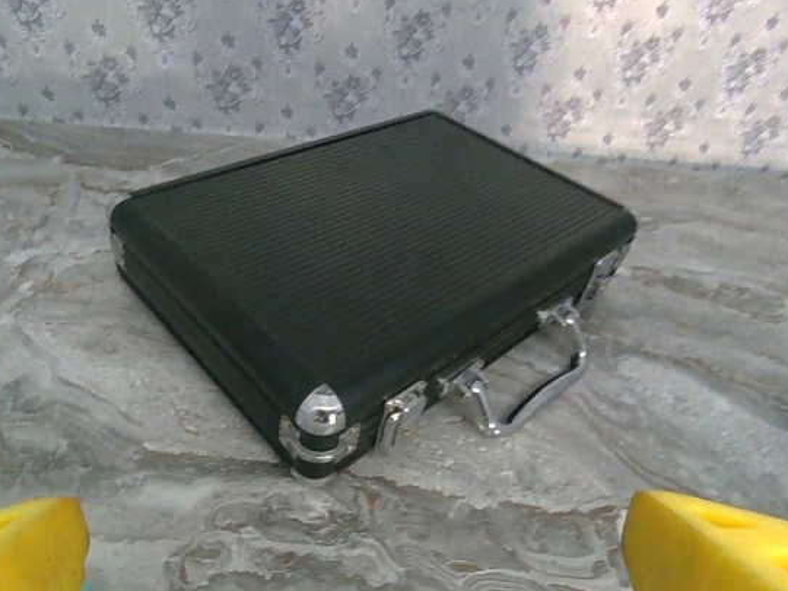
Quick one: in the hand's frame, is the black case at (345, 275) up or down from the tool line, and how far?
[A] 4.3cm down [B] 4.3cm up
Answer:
[A]
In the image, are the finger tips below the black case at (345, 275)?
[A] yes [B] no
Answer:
[A]
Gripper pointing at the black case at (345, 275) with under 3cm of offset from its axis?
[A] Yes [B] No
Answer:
[B]
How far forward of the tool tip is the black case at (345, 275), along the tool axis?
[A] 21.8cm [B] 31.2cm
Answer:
[A]
